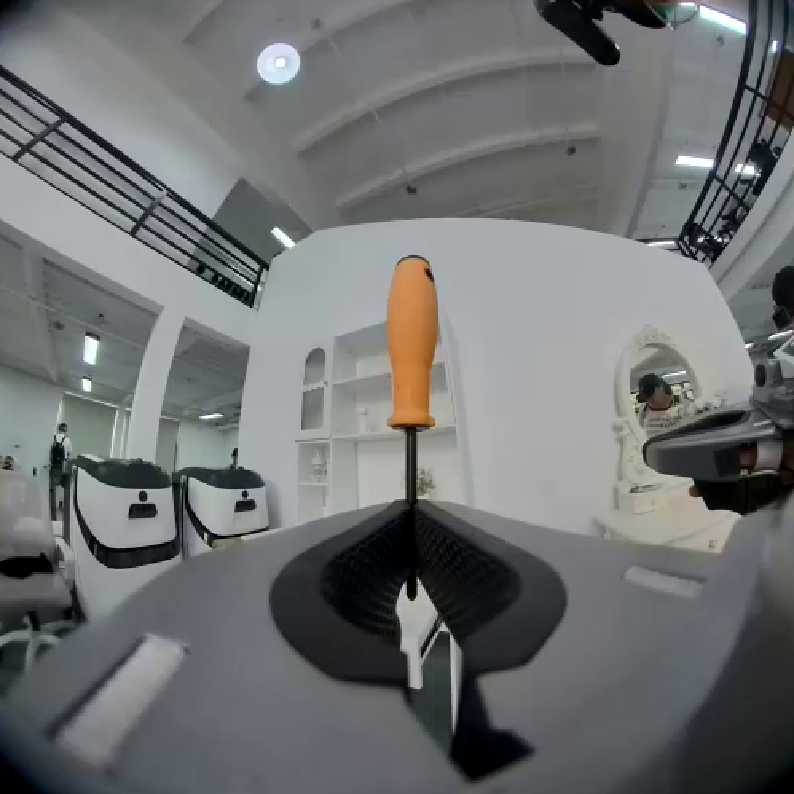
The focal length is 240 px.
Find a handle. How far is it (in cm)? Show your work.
Position in the image: (412, 292)
Endpoints: (388, 341), (436, 341)
Apparent size = 436 - 388 = 48 px
True size ≈ 2.4 cm
Depth = focal length * true size / apparent size = 240 * 2.4 / 48 = 12.0 cm
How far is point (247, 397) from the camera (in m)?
2.072
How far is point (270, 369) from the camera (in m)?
2.021
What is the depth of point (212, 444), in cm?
554.6
